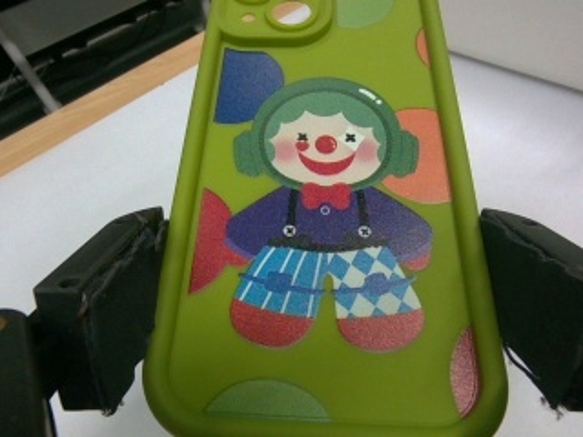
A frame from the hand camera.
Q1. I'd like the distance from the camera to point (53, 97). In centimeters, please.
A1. 166 cm

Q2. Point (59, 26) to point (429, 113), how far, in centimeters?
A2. 172 cm

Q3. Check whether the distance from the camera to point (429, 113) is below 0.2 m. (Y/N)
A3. Y

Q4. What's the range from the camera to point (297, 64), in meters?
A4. 0.11 m

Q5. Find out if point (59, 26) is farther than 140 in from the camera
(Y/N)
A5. N

